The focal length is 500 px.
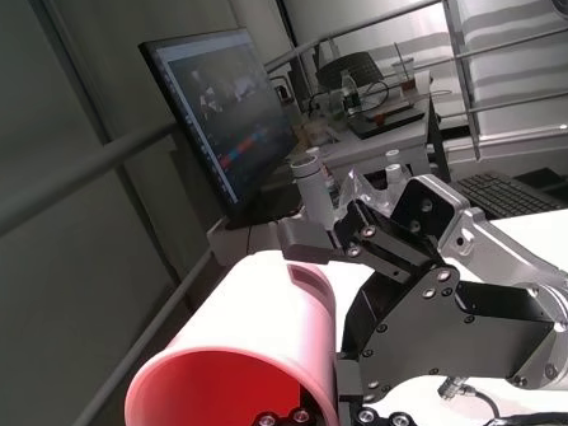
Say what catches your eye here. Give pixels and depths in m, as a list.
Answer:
- cup [238, 369]: 0.207 m

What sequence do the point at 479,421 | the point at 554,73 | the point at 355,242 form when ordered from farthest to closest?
1. the point at 554,73
2. the point at 479,421
3. the point at 355,242

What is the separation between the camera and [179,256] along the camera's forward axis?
5.004ft

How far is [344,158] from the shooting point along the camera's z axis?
1484mm

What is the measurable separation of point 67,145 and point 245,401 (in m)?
1.168

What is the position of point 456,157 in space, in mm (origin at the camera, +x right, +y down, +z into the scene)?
(1160, -374, 3310)

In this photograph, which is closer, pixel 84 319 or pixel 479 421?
pixel 479 421

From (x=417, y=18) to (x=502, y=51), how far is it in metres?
0.550

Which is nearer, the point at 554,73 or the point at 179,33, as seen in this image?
the point at 179,33

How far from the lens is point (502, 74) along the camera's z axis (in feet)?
9.862

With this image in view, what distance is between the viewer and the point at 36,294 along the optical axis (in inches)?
39.76

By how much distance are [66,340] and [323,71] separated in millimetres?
2453

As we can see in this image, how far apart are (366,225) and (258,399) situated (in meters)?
0.084

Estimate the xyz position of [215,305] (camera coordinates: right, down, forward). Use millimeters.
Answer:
(-23, 31, 168)

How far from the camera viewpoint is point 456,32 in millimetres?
3003

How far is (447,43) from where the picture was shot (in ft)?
10.019

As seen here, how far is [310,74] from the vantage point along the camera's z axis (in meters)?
3.217

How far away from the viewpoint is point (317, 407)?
0.149 meters
